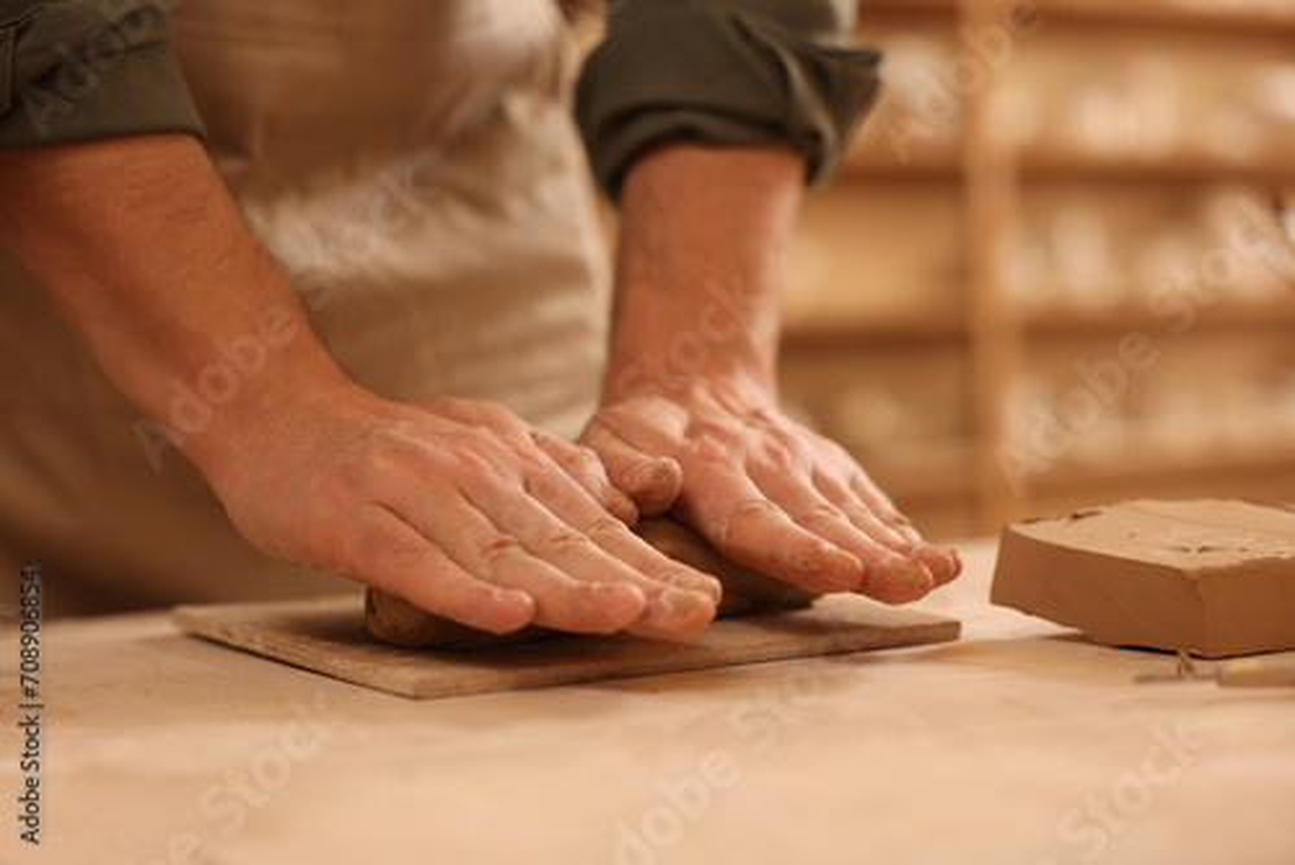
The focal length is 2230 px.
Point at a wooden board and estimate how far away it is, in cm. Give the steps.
Pixel: (545, 659)
Edge pixels: (172, 620), (957, 635)
Size in the image = √((957 − 172)² + (635 − 620)²) = 785 px
True size ≈ 28.5 cm
Depth = focal length × true size ÷ size in the image = 2230 × 28.5 ÷ 785 = 81.0 cm
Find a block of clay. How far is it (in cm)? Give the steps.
Pixel: (656, 534)
Edge pixels: (371, 628), (806, 591)
Size in the image = √((806 − 371)² + (628 − 591)²) = 437 px
True size ≈ 16.8 cm
Depth = focal length × true size ÷ size in the image = 2230 × 16.8 ÷ 437 = 85.7 cm
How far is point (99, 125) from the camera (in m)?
0.87
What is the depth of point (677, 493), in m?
0.86
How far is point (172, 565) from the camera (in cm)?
108.1
